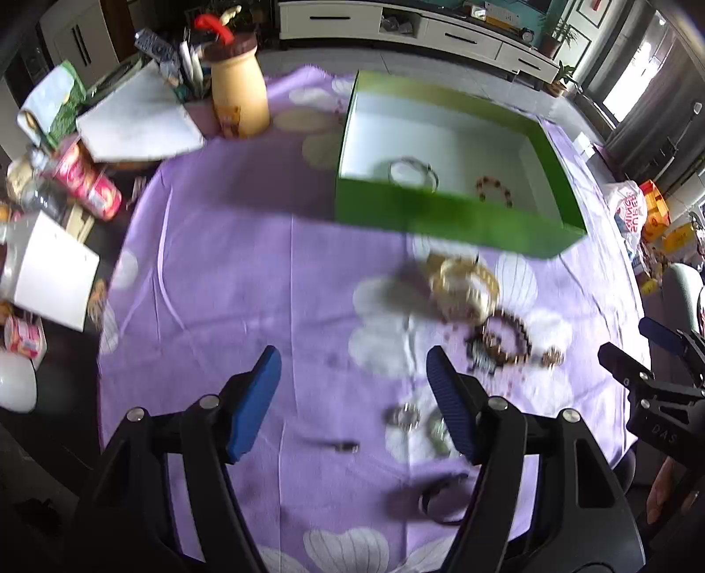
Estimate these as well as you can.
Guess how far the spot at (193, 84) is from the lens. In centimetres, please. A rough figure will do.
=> 25 centimetres
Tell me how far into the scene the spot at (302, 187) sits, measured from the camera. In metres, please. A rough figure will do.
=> 0.28 metres
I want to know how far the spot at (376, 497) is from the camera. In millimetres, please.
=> 178 millimetres
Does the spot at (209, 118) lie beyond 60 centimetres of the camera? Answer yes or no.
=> no
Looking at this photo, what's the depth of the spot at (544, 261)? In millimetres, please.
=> 278 millimetres
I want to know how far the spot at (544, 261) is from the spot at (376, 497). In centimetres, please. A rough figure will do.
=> 32 centimetres
